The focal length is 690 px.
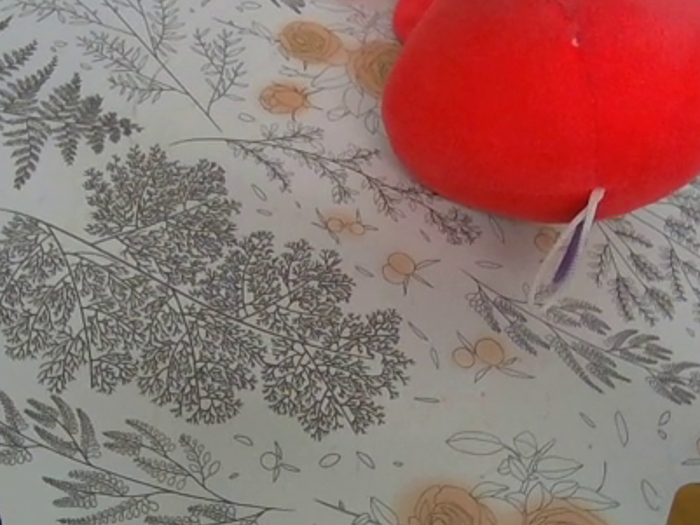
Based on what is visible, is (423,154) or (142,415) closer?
(142,415)

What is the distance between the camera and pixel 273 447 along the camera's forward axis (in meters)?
0.228

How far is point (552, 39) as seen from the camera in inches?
8.69

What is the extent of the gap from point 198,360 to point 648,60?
17.7 centimetres

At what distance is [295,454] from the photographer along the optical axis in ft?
0.750

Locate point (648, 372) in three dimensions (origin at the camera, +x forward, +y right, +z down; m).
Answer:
(0.276, 0.118, 0.044)

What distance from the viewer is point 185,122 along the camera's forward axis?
286 mm

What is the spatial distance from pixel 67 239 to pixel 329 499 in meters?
0.132

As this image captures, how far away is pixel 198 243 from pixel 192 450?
0.079 m

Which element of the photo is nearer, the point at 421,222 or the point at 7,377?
the point at 7,377

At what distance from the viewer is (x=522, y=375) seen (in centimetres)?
26.2

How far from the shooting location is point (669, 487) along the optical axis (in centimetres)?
25.3

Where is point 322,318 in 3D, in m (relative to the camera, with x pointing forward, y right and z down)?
(0.256, -0.011, 0.021)

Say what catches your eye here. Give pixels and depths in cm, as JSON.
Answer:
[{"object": "red plush toy", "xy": [550, 75], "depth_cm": 22.1}]

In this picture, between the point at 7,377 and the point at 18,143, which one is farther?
the point at 18,143

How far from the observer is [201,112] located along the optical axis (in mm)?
290

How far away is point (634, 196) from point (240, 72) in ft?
0.566

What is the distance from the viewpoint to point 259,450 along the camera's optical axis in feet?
0.743
